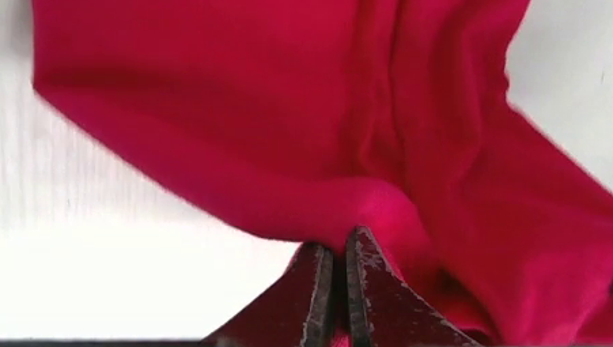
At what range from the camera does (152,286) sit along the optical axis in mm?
255

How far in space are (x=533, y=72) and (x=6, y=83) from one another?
0.848 ft

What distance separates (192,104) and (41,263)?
8.2 cm

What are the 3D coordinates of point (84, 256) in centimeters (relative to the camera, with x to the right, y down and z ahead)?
(-8.6, 3.2, 23.3)

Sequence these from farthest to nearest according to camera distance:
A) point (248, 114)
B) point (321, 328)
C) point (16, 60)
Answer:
point (248, 114)
point (16, 60)
point (321, 328)

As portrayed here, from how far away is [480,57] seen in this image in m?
0.274

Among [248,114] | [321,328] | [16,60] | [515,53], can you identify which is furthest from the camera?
[515,53]

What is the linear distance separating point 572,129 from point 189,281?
10.06 inches

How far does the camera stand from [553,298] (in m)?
0.212

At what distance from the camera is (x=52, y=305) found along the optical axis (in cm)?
23.5

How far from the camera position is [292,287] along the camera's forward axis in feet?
0.326

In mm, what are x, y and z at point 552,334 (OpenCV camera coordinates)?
(91, 60, 211)

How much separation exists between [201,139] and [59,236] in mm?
64

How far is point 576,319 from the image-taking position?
0.694 ft

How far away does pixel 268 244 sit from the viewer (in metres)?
0.278

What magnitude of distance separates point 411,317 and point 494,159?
19.0cm

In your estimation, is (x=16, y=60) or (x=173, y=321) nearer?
(x=16, y=60)

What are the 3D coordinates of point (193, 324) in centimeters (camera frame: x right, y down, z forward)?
(-5.2, 7.0, 27.5)

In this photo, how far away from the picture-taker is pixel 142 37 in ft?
0.655

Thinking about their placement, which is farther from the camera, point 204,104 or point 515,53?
point 515,53

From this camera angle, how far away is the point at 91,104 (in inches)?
7.80

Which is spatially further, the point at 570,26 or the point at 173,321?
the point at 570,26

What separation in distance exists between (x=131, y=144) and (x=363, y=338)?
5.95 inches
